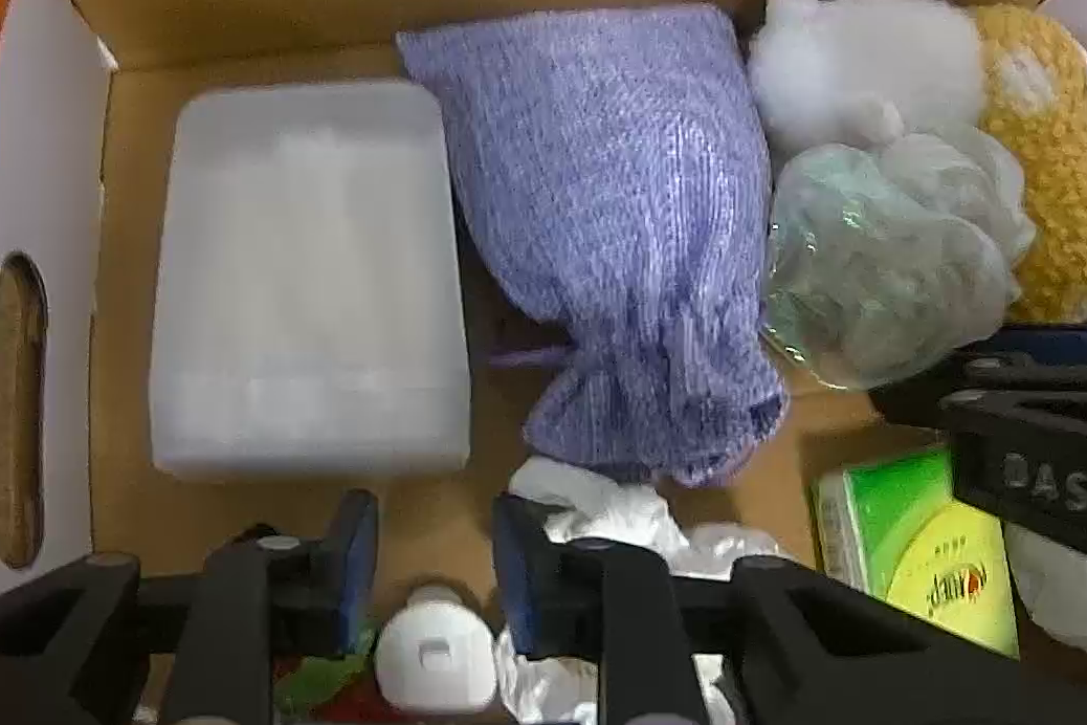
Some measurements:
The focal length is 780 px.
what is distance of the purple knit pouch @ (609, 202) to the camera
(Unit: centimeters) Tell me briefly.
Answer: The depth of the purple knit pouch @ (609, 202) is 14.9 centimeters.
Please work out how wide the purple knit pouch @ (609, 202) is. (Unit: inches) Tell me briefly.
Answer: Width-wise, the purple knit pouch @ (609, 202) comes in at 2.4 inches.
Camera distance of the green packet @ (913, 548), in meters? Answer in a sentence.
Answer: The green packet @ (913, 548) appears at a camera distance of 0.155 meters.
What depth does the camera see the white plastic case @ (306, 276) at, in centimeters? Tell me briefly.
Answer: The white plastic case @ (306, 276) sits 15.3 centimeters from the camera.
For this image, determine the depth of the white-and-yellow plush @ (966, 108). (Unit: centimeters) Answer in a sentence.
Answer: The camera sees the white-and-yellow plush @ (966, 108) at a depth of 16.4 centimeters.
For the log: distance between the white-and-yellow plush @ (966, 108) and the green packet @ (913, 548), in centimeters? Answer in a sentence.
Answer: The vector from the white-and-yellow plush @ (966, 108) to the green packet @ (913, 548) has a length of 11.2 centimeters.
